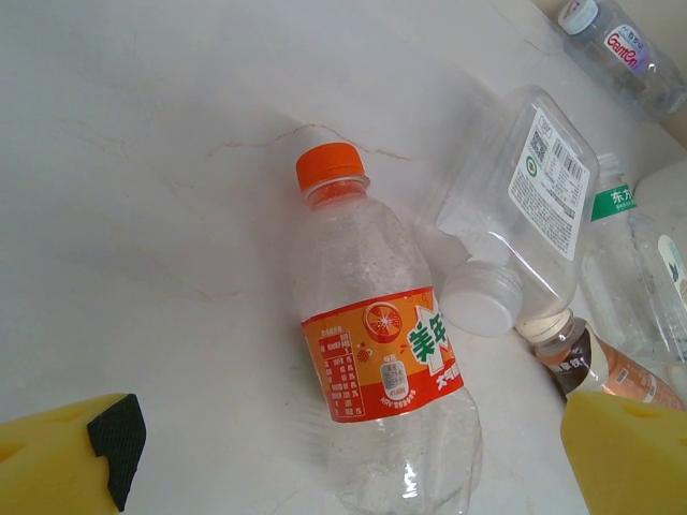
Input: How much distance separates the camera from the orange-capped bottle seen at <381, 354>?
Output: The camera is 14.9 centimeters from the orange-capped bottle seen at <381, 354>.
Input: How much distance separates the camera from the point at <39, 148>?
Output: The camera is 15.4 centimeters from the point at <39, 148>.
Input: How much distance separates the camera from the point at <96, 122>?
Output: The camera is 16.8 centimeters from the point at <96, 122>.
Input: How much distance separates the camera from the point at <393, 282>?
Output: The camera is 15.9 centimeters from the point at <393, 282>.
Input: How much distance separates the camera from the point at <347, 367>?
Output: The camera is 15.3 centimeters from the point at <347, 367>.
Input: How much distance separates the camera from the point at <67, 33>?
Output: The camera is 17.1 centimeters from the point at <67, 33>.
